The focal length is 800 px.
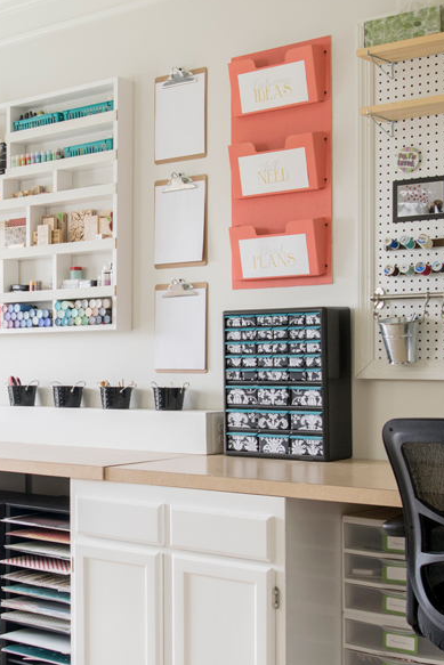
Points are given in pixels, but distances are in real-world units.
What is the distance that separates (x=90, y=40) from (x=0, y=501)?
6.61 feet

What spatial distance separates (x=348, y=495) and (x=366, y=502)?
5cm

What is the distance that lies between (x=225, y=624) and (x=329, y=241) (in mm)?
1358

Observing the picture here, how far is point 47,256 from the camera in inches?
139

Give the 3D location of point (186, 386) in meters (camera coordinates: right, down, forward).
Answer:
(-0.14, 0.21, 3.14)

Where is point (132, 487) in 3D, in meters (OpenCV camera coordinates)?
(-0.27, 0.48, 2.45)

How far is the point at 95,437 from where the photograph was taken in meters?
3.18

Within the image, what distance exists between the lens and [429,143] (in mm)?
2639

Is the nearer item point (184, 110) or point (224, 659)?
point (224, 659)

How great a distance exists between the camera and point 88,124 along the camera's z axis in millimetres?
3408

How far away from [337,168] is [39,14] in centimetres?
174

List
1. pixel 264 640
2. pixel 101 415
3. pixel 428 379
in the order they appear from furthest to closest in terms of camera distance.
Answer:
pixel 101 415 → pixel 428 379 → pixel 264 640

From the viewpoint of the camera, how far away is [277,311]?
271cm

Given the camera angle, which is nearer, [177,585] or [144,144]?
[177,585]

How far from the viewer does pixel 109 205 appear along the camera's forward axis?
3434 mm

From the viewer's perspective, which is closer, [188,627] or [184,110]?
[188,627]

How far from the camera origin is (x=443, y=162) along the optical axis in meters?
2.62

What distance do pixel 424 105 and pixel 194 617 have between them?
5.63 feet

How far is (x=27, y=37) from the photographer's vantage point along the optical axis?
3.74 m

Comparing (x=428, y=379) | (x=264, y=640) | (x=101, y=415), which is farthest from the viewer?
(x=101, y=415)

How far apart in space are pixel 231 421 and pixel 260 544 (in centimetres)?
70

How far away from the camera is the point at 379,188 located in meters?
2.73

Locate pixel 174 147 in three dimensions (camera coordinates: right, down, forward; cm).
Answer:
(-19, -75, 326)
